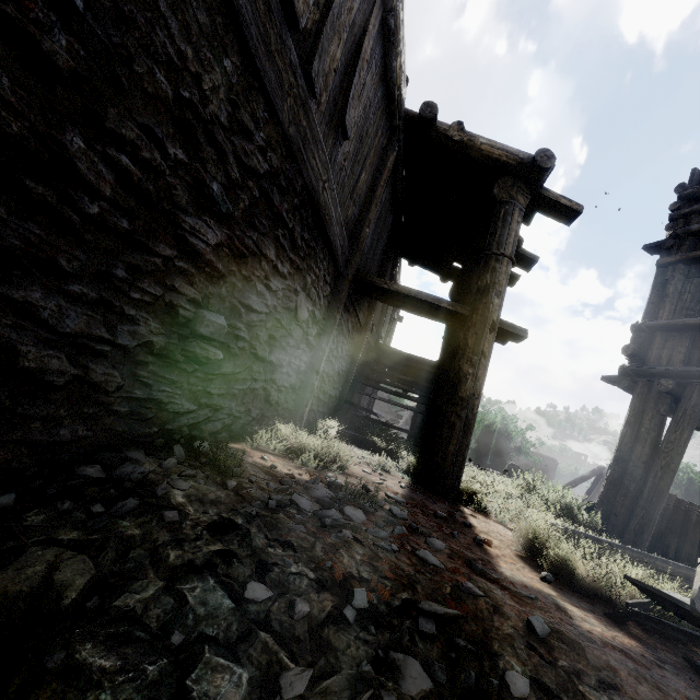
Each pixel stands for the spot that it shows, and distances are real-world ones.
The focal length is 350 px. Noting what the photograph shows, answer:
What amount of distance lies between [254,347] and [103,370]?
4.59 feet

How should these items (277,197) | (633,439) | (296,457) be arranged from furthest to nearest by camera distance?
(633,439), (296,457), (277,197)

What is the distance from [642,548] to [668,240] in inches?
216

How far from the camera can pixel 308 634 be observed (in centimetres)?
117

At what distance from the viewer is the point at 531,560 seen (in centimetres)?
270

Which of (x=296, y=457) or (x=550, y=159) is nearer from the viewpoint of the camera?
(x=296, y=457)

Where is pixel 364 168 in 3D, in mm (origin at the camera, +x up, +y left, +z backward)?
(2451, -200, -4738)

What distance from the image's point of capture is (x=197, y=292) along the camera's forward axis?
6.82 ft

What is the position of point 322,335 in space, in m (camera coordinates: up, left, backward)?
(0.21, 0.39, -4.86)

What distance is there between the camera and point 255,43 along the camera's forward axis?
74.0 inches

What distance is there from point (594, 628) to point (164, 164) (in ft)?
10.4

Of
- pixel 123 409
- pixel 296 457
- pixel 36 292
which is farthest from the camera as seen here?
pixel 296 457

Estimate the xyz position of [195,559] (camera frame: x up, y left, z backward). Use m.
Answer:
(-0.79, 0.58, -1.32)

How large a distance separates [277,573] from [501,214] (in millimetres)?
5289

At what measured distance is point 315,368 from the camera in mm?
4832

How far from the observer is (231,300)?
2434 millimetres

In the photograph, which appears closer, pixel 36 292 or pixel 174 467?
pixel 36 292

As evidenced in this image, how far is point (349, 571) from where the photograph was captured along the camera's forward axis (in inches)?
61.2

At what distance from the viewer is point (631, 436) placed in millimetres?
5941

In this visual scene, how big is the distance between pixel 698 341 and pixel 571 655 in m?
6.50

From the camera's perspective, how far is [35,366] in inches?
52.1

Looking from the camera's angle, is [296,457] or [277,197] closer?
[277,197]

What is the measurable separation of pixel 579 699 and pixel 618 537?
5609mm
